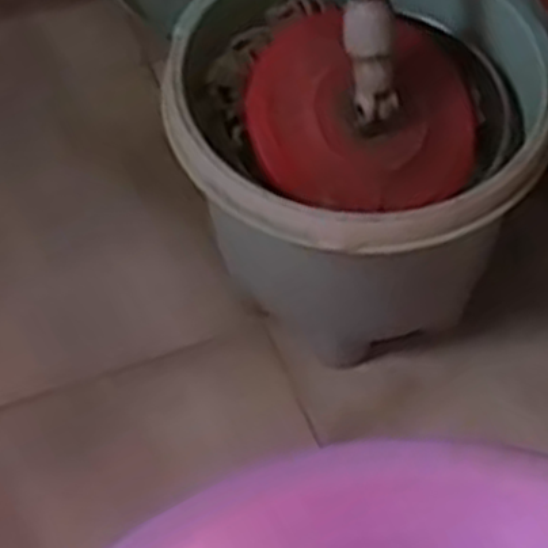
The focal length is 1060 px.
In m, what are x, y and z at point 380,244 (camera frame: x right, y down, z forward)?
(0.063, -0.017, 0.625)

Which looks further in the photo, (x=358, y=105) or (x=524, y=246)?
(x=524, y=246)

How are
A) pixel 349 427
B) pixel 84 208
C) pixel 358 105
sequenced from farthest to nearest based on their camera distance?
pixel 84 208 > pixel 349 427 > pixel 358 105

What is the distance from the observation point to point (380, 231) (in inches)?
24.56

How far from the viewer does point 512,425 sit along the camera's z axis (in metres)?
0.78

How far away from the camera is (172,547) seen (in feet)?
1.85

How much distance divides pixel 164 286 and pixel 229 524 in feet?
0.96

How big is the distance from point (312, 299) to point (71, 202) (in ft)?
0.72

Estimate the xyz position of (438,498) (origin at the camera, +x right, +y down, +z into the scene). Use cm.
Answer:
(9.1, 12.4, 57.2)

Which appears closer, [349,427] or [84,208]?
[349,427]

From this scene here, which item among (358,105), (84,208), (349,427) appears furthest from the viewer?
(84,208)

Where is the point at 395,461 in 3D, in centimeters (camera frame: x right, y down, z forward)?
(6.6, 10.3, 57.0)

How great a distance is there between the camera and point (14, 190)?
87.2cm

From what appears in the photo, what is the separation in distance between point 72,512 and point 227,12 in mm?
354

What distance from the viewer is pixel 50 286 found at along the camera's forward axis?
0.83 metres

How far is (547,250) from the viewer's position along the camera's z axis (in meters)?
0.81

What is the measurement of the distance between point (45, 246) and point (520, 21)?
396mm

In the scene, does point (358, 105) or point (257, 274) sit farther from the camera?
point (257, 274)

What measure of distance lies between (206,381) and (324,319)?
100 mm

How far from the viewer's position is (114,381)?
0.80 metres

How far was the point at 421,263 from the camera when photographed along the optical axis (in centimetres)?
79.3

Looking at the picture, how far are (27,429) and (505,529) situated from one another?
0.37 m

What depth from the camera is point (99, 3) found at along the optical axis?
98.1 cm
